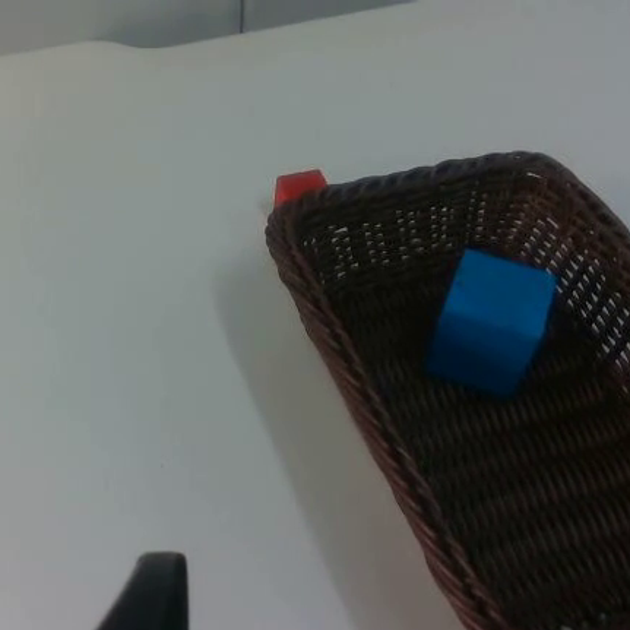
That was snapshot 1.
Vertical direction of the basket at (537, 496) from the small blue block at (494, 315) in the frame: down
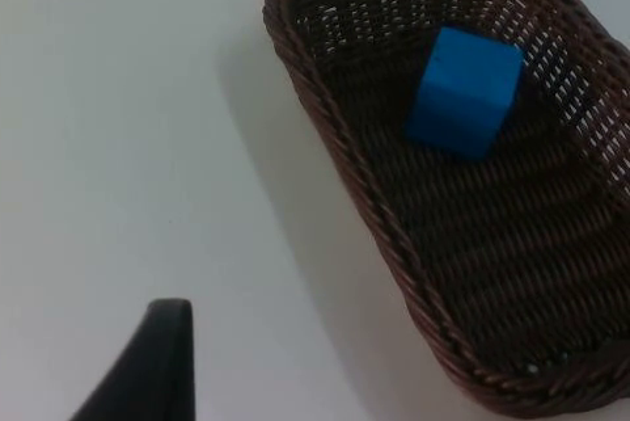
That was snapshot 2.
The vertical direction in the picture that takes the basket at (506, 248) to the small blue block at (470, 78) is up.
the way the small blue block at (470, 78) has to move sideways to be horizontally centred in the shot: left.
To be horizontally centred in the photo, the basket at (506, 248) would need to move left.
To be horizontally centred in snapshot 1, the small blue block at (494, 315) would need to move left.
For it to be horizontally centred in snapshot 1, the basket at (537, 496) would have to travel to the left.
